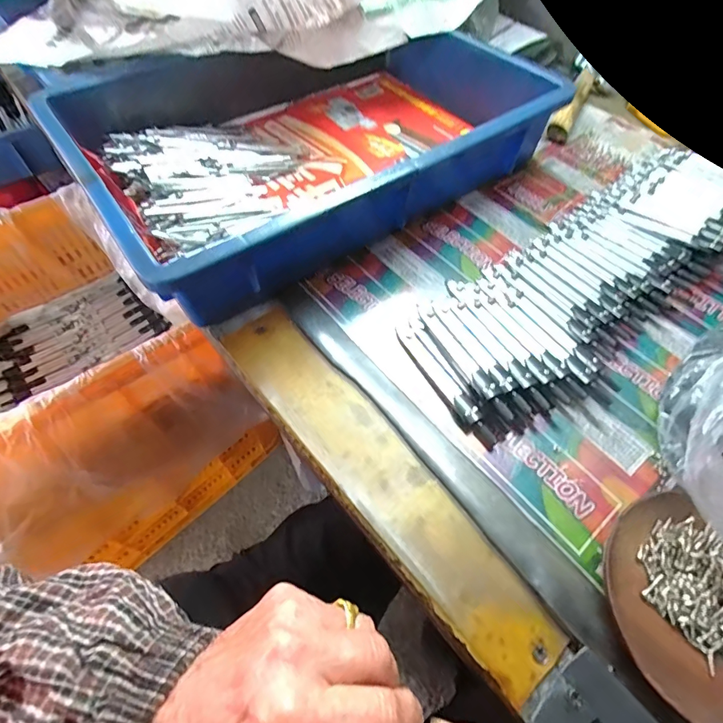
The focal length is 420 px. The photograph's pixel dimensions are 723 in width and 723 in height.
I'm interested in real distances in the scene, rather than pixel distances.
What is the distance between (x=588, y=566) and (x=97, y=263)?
0.77m

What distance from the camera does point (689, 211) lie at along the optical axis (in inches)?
15.08

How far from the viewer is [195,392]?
565mm

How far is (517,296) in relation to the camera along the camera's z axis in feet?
1.12

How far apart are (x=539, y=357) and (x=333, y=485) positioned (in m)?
0.17

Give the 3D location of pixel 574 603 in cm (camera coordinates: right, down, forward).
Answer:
(11.6, 13.2, 22.9)

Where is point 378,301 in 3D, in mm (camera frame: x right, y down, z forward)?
(15, -50, 353)

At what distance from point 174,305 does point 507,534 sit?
48.7 cm

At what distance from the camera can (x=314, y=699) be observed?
0.526 ft

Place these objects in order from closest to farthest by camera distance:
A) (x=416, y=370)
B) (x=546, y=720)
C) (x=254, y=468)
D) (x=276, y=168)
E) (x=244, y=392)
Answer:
(x=546, y=720), (x=416, y=370), (x=276, y=168), (x=244, y=392), (x=254, y=468)

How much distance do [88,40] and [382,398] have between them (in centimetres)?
47.8

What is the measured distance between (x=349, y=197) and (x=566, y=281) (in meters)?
0.19

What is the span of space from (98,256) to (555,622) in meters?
0.76

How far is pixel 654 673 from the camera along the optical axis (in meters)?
0.20

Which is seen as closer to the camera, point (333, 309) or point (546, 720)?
point (546, 720)

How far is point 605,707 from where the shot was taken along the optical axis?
0.20 metres

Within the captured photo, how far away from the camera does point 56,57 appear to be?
0.46m

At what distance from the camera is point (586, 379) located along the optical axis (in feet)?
0.95

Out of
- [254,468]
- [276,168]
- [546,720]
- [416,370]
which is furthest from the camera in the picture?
[254,468]

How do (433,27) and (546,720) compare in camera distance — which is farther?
(433,27)

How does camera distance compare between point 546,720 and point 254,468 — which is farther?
point 254,468

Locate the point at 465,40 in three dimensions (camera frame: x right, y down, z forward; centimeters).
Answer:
(11.4, -35.3, 46.1)

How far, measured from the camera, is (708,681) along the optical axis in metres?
0.21
